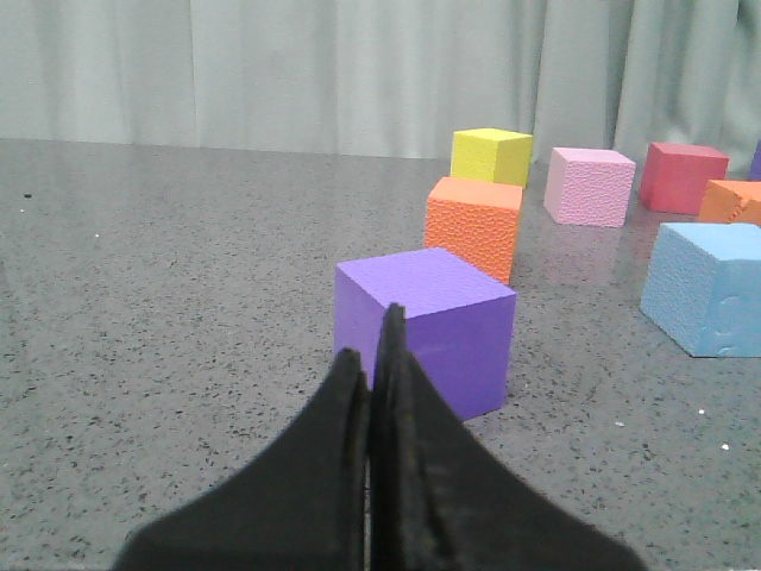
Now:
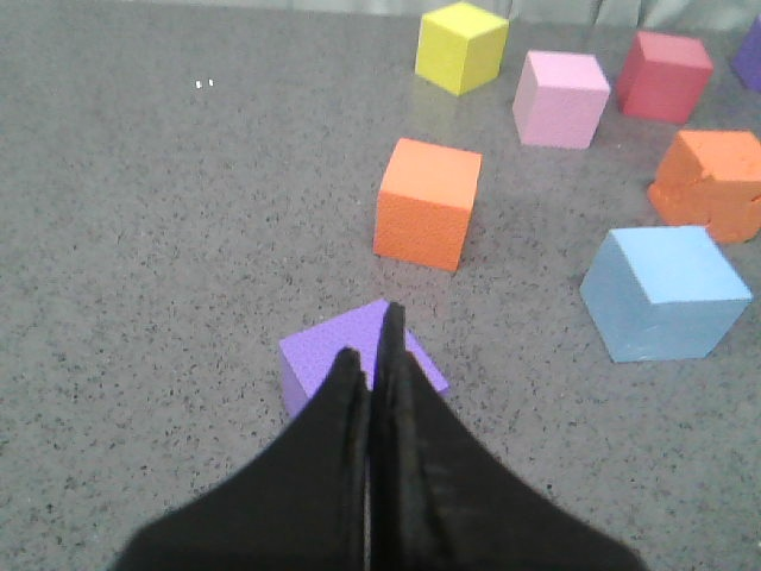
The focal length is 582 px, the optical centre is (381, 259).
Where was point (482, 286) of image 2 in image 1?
[535, 303]
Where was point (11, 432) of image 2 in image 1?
[40, 382]
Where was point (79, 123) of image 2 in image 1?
[144, 203]
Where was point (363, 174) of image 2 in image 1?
[406, 234]
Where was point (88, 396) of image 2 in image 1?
[126, 360]
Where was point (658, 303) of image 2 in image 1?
[726, 261]
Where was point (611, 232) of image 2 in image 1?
[663, 226]
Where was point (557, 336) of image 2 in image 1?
[624, 337]
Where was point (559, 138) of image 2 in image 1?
[593, 216]
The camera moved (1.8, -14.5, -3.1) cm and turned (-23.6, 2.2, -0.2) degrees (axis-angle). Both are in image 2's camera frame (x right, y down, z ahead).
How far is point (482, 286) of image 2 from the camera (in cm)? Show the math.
Same point in image 1: (535, 303)
Lens distortion: small
With the camera's turn undone = (535, 303) rotated by (23.6, -2.2, 0.2) degrees = (519, 57)
Shift in y = 57 - 286 = -229 px
Pixels from centre = 57 - 259 = -202 px
Depth = (focal length · move down - pixels from centre · move ahead) / shift = (582 · (-14.5) - (-202) · (-3.1)) / (-229) = (-8439 - 626.2) / (-229) = -9065.2 / (-229) = 39.6 cm
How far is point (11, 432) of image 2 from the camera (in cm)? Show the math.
Same point in image 1: (40, 382)
Lens distortion: small
With the camera's turn undone = (40, 382) rotated by (23.6, -2.2, 0.2) degrees = (9, 138)
Shift in y = 138 - 432 = -294 px
Pixels from centre = 138 - 259 = -121 px
Depth = (focal length · move down - pixels from centre · move ahead) / shift = (582 · (-14.5) - (-121) · (-3.1)) / (-294) = (-8439 - 375.1) / (-294) = -8814.1 / (-294) = 30.0 cm
